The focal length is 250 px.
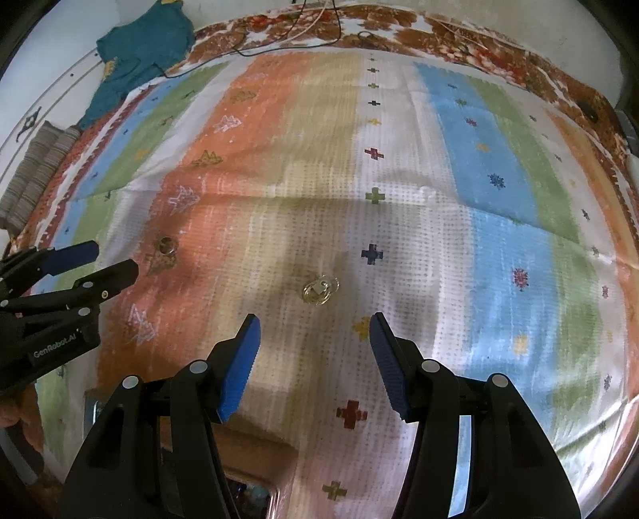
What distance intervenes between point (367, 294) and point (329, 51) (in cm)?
48.4

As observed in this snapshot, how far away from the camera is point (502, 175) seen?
0.687ft

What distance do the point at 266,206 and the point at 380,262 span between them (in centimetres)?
10.8

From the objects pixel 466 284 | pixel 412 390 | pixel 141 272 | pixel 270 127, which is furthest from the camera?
pixel 270 127

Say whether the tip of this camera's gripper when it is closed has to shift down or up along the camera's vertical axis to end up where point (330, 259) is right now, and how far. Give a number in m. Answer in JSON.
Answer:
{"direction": "up", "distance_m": 0.037}

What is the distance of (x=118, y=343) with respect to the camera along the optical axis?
0.158 metres

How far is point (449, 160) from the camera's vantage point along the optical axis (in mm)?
218

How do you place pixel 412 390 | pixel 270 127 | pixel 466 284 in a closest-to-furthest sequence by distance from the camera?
1. pixel 412 390
2. pixel 466 284
3. pixel 270 127

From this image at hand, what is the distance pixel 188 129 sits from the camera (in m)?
0.278

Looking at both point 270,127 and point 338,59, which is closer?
point 270,127

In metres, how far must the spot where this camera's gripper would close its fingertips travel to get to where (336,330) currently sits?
0.037

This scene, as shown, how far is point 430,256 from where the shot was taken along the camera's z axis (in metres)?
0.175

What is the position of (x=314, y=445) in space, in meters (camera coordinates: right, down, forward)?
(-0.003, 0.121, 0.127)

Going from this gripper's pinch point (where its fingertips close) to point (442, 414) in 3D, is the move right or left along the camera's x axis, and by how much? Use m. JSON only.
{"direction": "right", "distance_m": 0.035}

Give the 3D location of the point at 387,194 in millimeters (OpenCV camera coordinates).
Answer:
(59, -57, 199)

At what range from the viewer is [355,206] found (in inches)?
7.83

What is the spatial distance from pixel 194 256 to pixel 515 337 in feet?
0.921

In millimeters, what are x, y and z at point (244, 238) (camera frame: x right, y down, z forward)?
(-62, -19, 198)

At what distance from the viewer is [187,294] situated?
7.16 inches

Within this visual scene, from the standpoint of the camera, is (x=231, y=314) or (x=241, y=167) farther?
(x=241, y=167)

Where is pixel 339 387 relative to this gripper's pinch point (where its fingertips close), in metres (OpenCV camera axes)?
(0.012, 0.046, 0.016)

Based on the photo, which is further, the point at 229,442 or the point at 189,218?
the point at 189,218

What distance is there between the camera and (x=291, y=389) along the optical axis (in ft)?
0.491

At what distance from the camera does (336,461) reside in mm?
118

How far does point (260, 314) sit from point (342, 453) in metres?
0.114

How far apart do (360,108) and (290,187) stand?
0.155 metres

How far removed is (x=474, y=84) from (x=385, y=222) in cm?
41.4
